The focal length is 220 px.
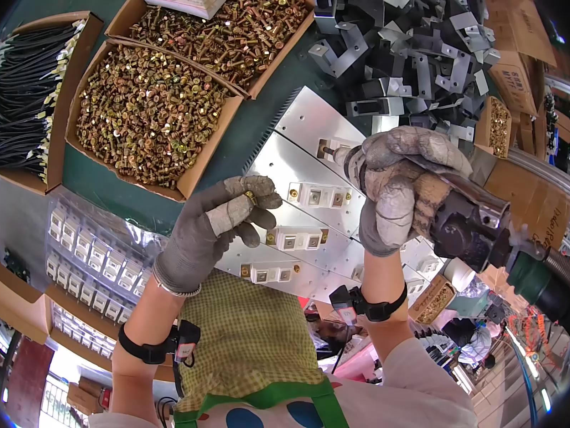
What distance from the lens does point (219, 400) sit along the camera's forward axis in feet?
0.542

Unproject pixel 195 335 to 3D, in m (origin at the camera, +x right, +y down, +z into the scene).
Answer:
(-0.120, 0.166, 0.246)

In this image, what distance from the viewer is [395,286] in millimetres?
250

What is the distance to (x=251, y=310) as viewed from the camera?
17.75 inches

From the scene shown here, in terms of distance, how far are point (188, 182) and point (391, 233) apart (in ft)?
0.724

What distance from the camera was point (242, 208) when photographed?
186mm

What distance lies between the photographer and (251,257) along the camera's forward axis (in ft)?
1.049

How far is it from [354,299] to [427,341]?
71.7 cm

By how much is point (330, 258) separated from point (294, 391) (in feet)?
0.705

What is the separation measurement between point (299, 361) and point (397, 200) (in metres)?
0.411

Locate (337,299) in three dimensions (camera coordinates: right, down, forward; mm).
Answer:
(76, 121, 288)

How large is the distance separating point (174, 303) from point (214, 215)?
117 millimetres

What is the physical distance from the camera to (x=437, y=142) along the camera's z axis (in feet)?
0.322

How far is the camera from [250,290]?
513 mm

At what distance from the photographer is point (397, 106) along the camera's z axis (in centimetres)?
24.3

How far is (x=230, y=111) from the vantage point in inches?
8.50

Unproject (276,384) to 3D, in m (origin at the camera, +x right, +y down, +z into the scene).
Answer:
(-0.007, 0.193, 0.194)
